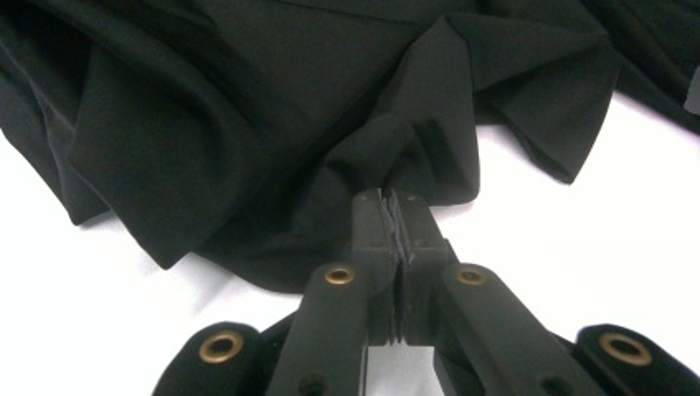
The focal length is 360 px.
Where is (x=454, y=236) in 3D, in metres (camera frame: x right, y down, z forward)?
(0.030, 0.011, 0.103)

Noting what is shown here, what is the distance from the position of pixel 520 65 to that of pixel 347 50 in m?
0.065

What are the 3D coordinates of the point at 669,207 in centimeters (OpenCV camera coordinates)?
(12.2, 0.3, 13.6)

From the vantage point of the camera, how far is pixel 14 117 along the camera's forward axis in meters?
0.103

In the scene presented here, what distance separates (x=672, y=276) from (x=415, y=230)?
10.6 centimetres

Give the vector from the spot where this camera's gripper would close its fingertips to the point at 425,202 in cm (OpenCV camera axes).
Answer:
(1.0, -0.6, -2.1)

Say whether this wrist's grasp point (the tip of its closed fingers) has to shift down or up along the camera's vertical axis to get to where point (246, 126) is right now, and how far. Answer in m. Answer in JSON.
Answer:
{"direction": "up", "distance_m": 0.025}

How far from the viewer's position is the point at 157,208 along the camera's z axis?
0.254ft

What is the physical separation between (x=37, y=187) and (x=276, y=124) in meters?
0.083

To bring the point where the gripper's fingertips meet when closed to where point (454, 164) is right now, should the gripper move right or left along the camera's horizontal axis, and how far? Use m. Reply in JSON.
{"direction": "right", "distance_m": 0.021}

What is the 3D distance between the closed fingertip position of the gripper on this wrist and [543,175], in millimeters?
60

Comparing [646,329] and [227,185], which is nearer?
[227,185]

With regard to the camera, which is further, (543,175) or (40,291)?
(543,175)

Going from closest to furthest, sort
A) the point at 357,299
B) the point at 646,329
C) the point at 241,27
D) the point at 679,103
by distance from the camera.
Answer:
1. the point at 357,299
2. the point at 241,27
3. the point at 646,329
4. the point at 679,103

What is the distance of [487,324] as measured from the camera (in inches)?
2.20

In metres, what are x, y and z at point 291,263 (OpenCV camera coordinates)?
(-0.014, 0.016, 0.087)

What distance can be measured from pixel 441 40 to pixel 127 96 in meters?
0.096

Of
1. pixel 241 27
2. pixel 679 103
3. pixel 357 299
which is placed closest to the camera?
pixel 357 299

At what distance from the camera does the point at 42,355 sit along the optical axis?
0.294 ft

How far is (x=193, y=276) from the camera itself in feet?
0.294

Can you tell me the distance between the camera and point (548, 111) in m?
0.129

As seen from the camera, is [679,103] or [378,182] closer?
[378,182]

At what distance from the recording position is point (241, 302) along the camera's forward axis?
84 millimetres

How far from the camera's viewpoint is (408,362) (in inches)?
3.40

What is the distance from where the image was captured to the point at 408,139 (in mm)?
101

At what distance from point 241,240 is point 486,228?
0.071 meters

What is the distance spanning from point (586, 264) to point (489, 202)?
0.040m
